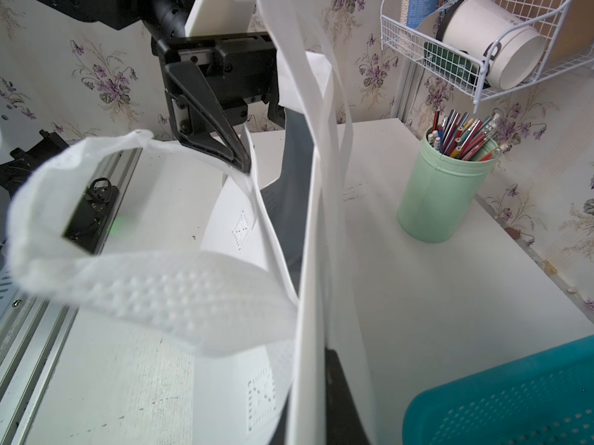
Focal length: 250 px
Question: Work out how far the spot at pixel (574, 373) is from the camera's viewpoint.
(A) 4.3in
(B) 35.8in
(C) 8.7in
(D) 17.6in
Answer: (C)

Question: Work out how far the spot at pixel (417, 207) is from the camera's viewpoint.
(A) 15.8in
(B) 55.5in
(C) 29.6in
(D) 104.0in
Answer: (A)

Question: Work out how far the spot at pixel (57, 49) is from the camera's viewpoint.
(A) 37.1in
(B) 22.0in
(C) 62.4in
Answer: (B)

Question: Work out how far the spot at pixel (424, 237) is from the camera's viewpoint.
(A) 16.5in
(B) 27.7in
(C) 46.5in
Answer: (A)

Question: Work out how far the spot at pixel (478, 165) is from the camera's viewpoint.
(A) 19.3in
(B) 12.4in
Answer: (B)

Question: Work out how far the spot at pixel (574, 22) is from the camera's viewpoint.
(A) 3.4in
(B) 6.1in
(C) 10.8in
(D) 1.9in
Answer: (C)

